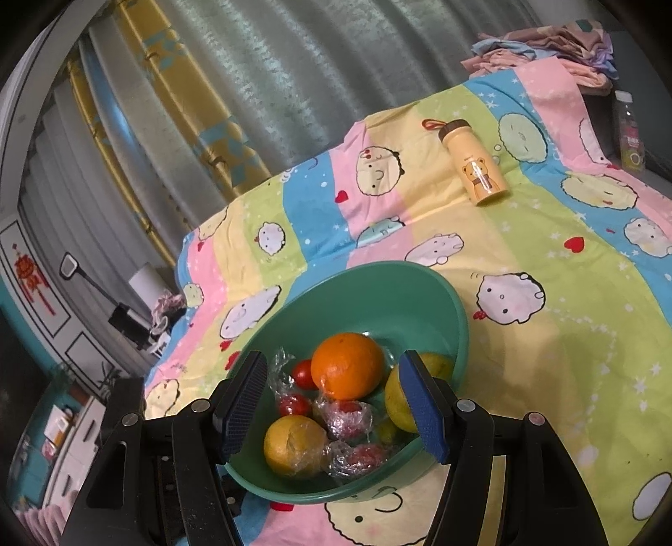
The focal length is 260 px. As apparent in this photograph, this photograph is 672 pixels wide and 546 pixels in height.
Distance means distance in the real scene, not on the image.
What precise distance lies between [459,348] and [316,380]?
0.438ft

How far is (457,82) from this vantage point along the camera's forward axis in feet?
2.138

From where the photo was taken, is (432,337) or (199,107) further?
(199,107)

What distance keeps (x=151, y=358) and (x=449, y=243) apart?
2.131 metres

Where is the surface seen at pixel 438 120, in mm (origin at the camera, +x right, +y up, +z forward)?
(184, 293, 360)

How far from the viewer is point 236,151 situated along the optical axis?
87.7 cm

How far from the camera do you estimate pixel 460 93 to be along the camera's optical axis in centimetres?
35.8

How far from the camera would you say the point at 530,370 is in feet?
0.459

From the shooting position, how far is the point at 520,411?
12.4 cm

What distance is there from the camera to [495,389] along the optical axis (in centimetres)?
14.8

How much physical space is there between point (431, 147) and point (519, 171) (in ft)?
0.566

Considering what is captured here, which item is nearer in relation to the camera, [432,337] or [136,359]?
[432,337]

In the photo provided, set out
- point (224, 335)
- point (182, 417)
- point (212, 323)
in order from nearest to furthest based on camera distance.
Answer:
point (182, 417)
point (224, 335)
point (212, 323)

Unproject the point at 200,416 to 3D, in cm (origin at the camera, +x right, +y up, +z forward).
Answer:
(-4.2, -4.1, 6.7)

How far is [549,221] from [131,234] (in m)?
1.676

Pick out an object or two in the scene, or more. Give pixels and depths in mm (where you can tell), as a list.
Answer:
- clear bottle (630, 135)
- bowl (403, 294): 216 mm
- orange (347, 366): 194 mm
- yellow bear-print bottle (473, 162): 319 mm

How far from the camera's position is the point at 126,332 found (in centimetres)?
112.2

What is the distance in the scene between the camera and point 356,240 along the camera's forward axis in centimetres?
50.8
